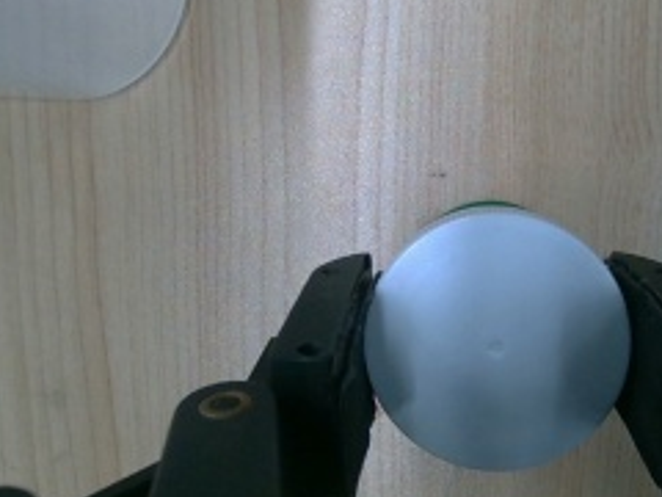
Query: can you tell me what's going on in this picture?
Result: a black gripper is holding something with a smooth, round pale grey top over a light wood-grain surface, with part of a flat greyish item with a rounded corner in the top left.
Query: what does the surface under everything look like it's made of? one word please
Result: wood
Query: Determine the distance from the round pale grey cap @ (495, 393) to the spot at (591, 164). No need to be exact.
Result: As the crow flies, the round pale grey cap @ (495, 393) to the spot at (591, 164) is 7 centimeters.
